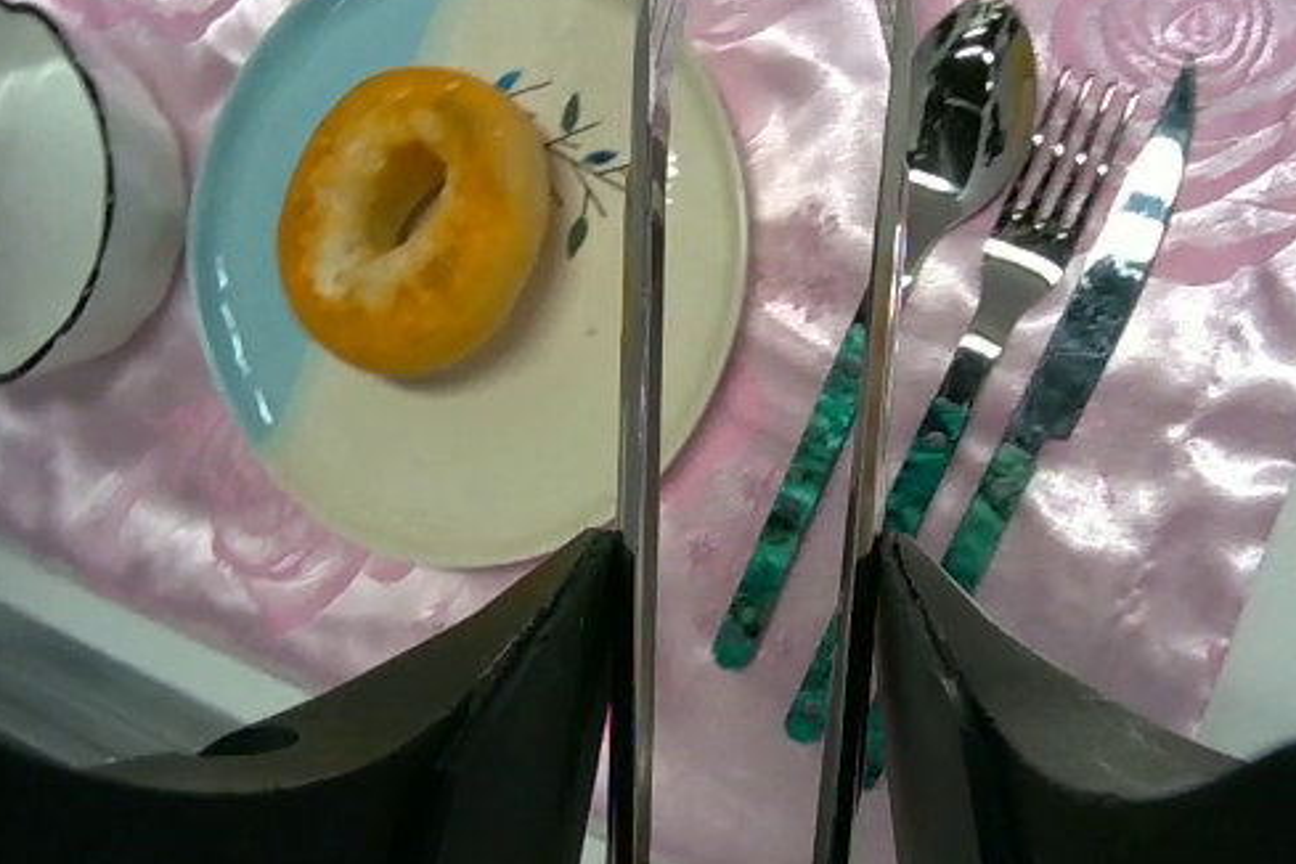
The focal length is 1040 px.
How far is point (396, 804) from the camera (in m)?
0.07
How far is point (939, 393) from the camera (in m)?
0.31
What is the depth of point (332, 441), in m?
0.36
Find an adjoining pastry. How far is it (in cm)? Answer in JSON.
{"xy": [414, 202], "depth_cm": 32.5}
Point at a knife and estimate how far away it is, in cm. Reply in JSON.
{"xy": [1122, 255], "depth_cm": 29.5}
